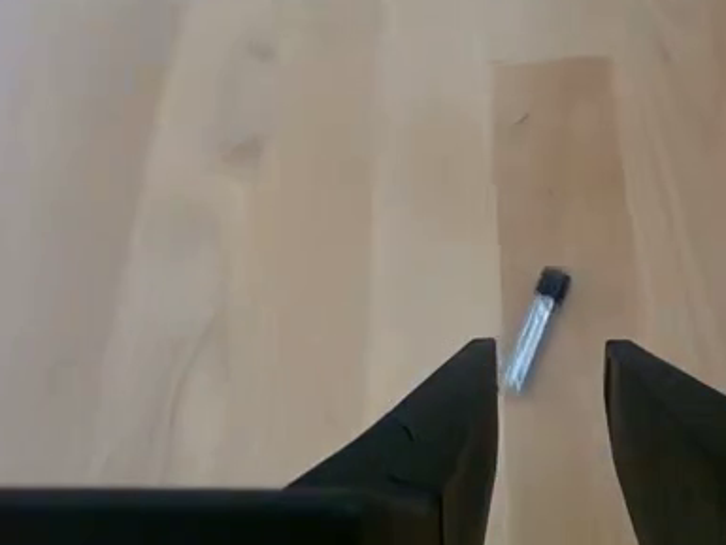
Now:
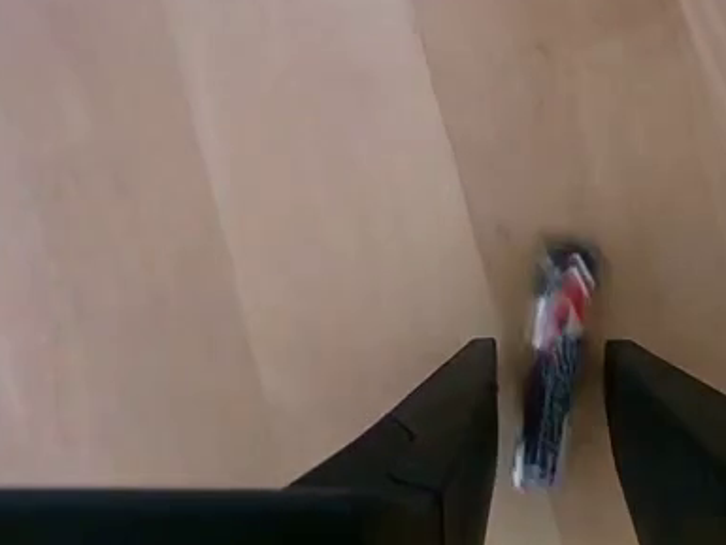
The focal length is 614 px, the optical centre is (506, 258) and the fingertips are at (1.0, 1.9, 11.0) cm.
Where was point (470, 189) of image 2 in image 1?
[503, 242]
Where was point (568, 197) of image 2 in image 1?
[552, 253]
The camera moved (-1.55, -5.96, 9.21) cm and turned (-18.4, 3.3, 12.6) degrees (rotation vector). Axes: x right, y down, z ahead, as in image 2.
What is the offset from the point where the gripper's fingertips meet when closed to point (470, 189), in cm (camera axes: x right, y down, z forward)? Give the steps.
In image 1: (503, 242)
Lens distortion: small
Without the rotation = (503, 242) rotated by (18.4, -3.3, -12.6) degrees = (440, 42)
Disparity in y = 42 - 189 = -147 px
Pixels from centre = 42 - 258 = -216 px
Depth = (focal length · move down - pixels from centre · move ahead) / disparity = (614 · (-5.96) - (-216) · 9.21) / (-147) = (-3659.44 - (-1989.36)) / (-147) = -1670.08 / (-147) = 11.4 cm
Right of the camera = (x - centre x) · depth / focal length = (470 - 506) · 11.4 / 614 = -0.7 cm
Down from the camera = (y - centre y) · depth / focal length = (189 - 258) · 11.4 / 614 = -1.3 cm
From the fingertips = (right, down, depth) - fingertips = (-0.7, -1.3, 11.4) - (1.0, 1.9, 11.0) = (-1.7, -3.2, 0.4) cm
If I closed now, would that point be between the fingertips? no
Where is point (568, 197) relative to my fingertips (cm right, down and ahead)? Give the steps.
In image 1: (552, 253)
Lens distortion: small
Without the rotation = (552, 253) rotated by (18.4, -3.3, -12.6) degrees = (493, 43)
Disparity in y = 43 - 197 = -154 px
Pixels from centre = 43 - 258 = -215 px
Depth = (focal length · move down - pixels from centre · move ahead) / disparity = (614 · (-5.96) - (-215) · 9.21) / (-154) = (-3659.44 - (-1980.15)) / (-154) = -1679.29 / (-154) = 10.9 cm
Right of the camera = (x - centre x) · depth / focal length = (568 - 506) · 10.9 / 614 = 1.1 cm
Down from the camera = (y - centre y) · depth / focal length = (197 - 258) · 10.9 / 614 = -1.1 cm
From the fingertips = (right, down, depth) - fingertips = (1.1, -1.1, 10.9) - (1.0, 1.9, 11.0) = (0.1, -3.0, -0.1) cm
If I closed now, would that point be between the fingertips? no
